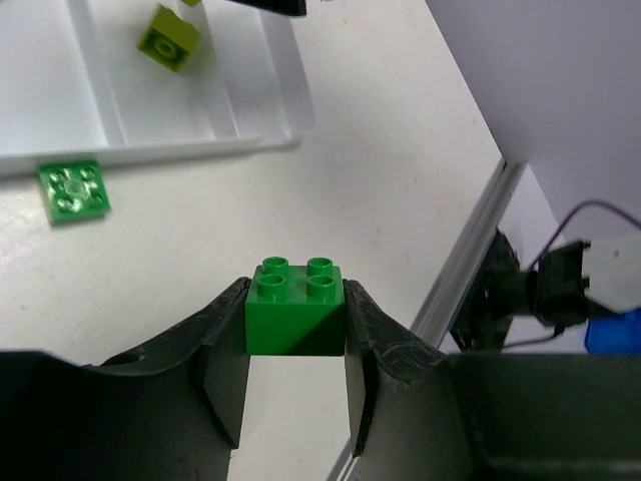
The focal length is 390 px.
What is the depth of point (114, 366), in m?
0.067
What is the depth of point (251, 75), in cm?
34.2
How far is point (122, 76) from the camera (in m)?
0.269
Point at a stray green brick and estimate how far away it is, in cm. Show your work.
Location: (74, 185)
Edge pixels: (69, 163), (79, 219)
Size in the image = sqrt((79 - 69)^2 + (219 - 163)^2) = 57 px
Physical size ≈ 3.3 cm
Distance = focal length * physical size / size in the image = 390 * 3.3 / 57 = 22.6 cm
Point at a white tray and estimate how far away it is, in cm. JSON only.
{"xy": [83, 95], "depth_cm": 25.2}
